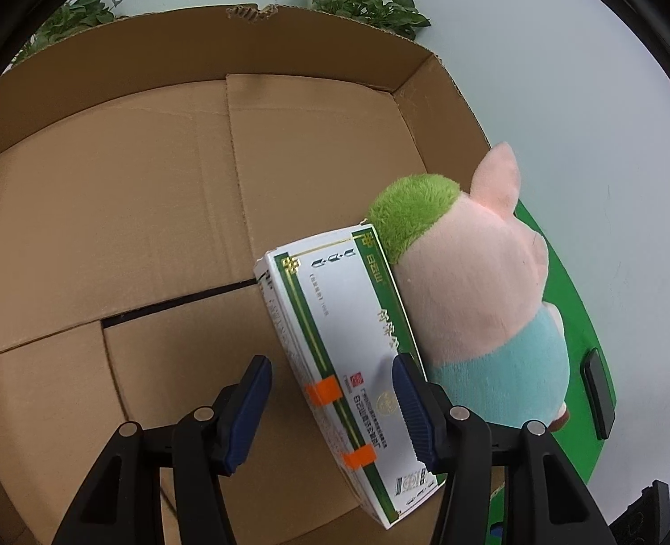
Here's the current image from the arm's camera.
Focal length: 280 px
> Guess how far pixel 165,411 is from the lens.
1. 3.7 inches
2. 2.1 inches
1
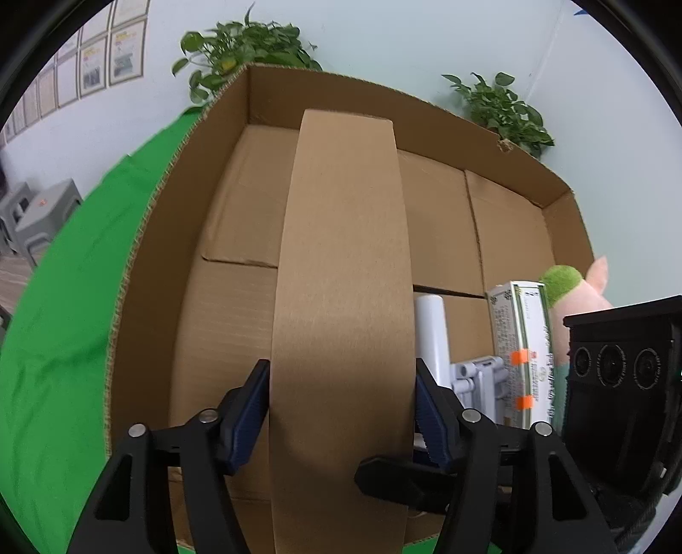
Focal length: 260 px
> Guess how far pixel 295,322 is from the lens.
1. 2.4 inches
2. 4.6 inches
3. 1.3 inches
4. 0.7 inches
2
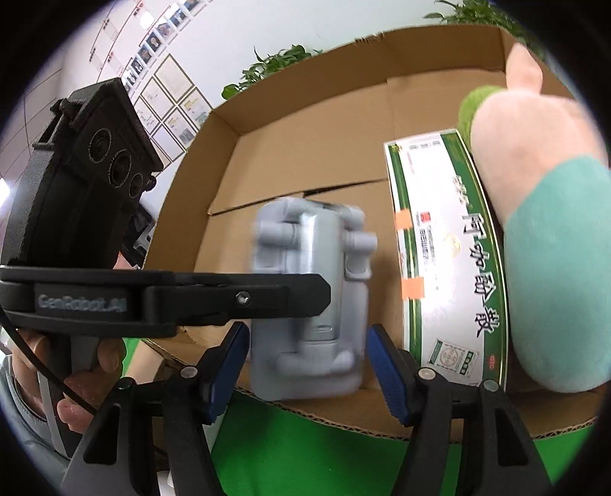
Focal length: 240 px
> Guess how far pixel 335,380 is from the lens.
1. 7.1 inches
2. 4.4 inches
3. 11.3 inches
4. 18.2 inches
2
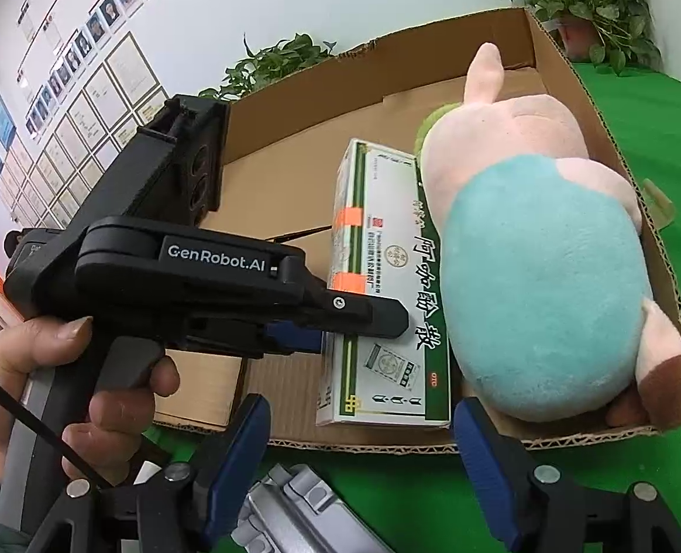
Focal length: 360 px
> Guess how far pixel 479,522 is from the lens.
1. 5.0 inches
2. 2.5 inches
1
